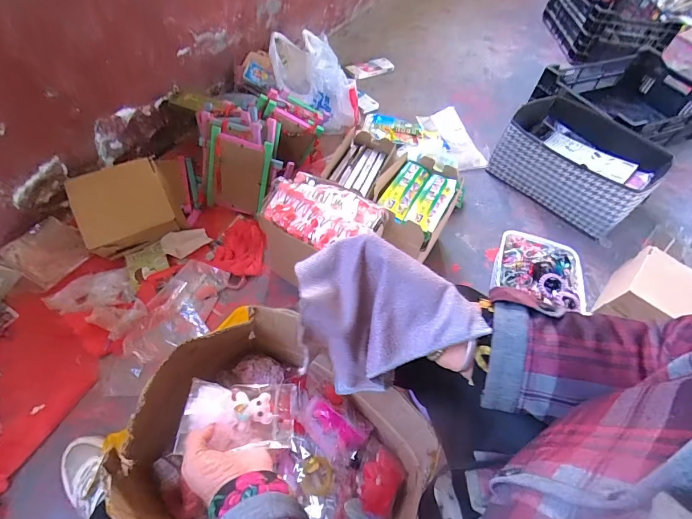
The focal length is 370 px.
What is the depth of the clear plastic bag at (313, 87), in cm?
121.5
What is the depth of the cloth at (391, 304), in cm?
35.6
